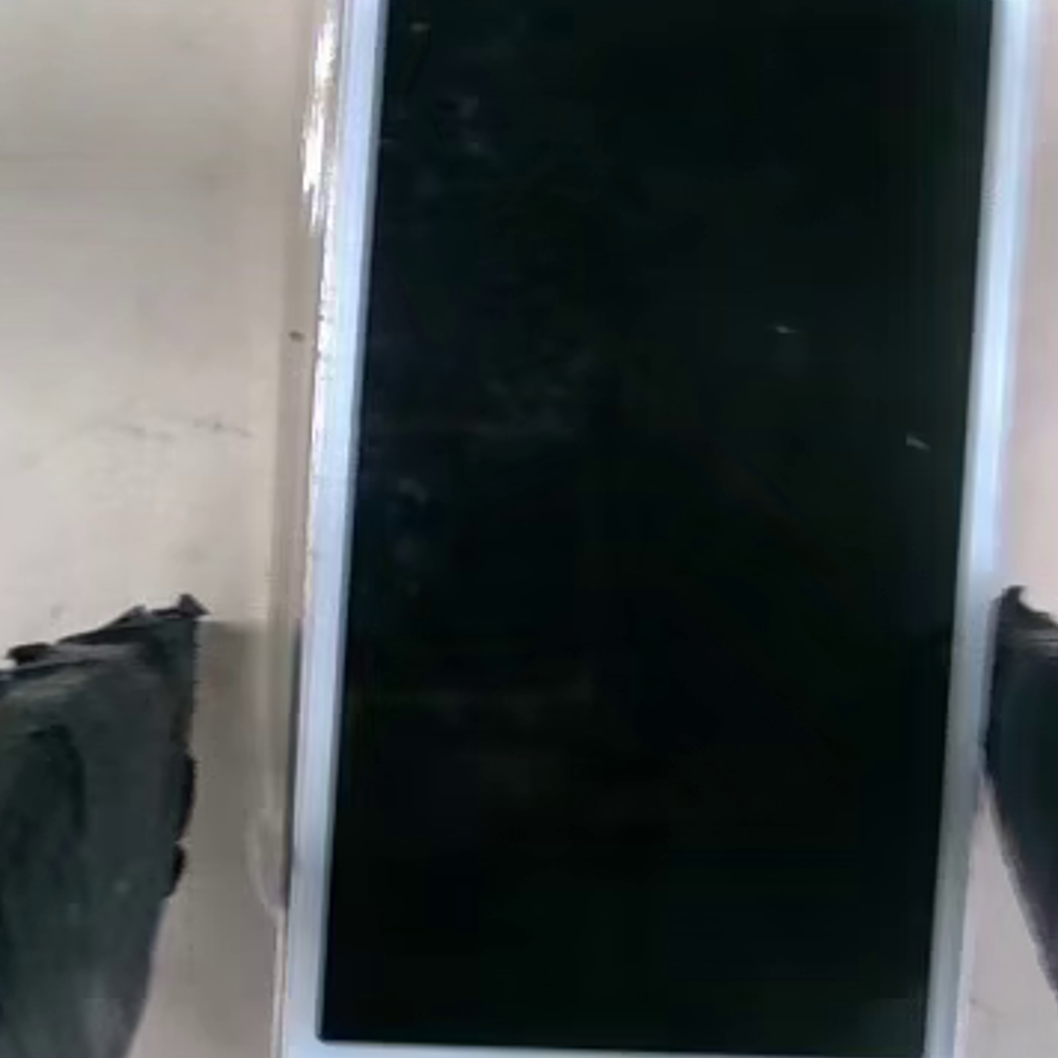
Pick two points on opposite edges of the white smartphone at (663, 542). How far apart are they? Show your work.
True size ≈ 5.5 cm
Opposite edges: (308, 517), (992, 566)
Apparent size = sqrt((992 - 308)^2 + (566 - 517)^2) = 686 px
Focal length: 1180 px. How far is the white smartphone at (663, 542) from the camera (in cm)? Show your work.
Distance = focal length * true size / apparent size = 1180 * 5.5 / 686 = 9.5 cm
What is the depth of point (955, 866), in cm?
9.6
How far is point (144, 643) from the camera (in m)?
0.090
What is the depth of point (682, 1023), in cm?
9.5
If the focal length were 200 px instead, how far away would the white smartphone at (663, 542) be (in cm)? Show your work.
Distance = focal length * true size / apparent size = 200 * 5.5 / 686 = 1.6 cm
